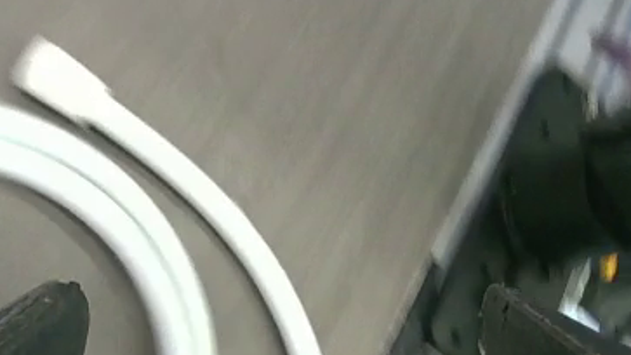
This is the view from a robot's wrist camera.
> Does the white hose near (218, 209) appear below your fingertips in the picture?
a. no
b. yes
a
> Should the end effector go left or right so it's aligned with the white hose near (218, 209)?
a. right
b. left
b
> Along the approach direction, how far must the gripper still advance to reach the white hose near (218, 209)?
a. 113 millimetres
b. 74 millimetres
a
